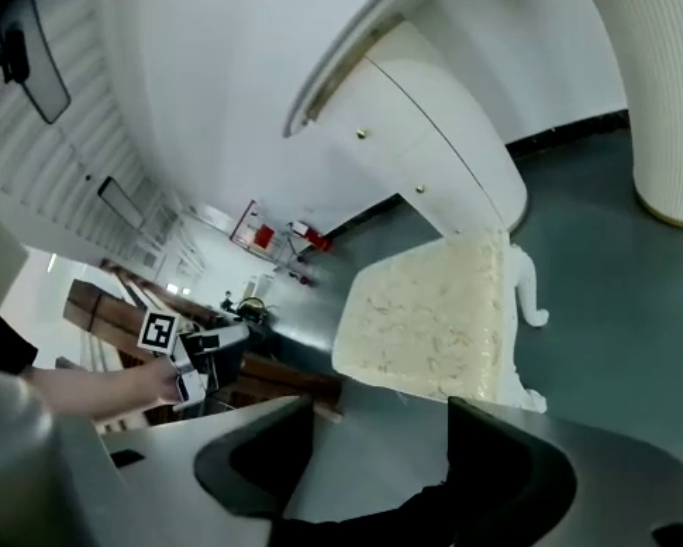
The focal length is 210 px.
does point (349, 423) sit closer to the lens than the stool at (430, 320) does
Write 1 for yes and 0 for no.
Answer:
0
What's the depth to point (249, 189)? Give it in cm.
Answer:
212.2 cm
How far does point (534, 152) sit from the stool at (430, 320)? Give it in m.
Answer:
1.003 m
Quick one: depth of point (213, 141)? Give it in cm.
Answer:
161.2 cm
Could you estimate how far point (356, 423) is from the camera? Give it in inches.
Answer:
37.4 in
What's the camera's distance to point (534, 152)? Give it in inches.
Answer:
25.4 in
